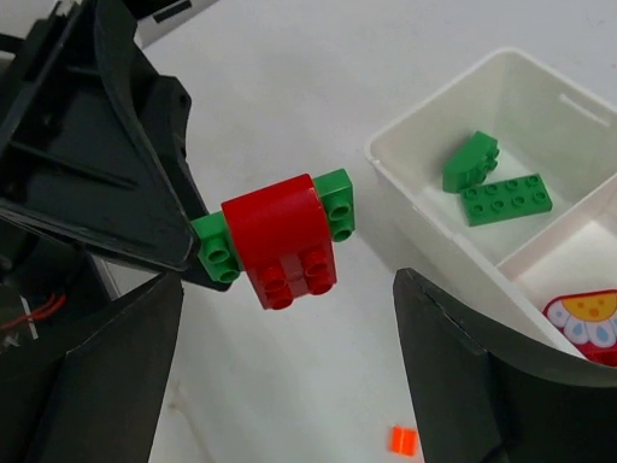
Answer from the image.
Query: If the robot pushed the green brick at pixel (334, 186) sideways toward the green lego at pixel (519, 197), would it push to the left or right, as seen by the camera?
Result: Right
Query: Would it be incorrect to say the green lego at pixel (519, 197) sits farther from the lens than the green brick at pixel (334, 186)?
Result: No
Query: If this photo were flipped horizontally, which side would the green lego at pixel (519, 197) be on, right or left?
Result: Left
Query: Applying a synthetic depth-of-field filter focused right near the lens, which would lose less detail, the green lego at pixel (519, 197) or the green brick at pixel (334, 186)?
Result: The green brick
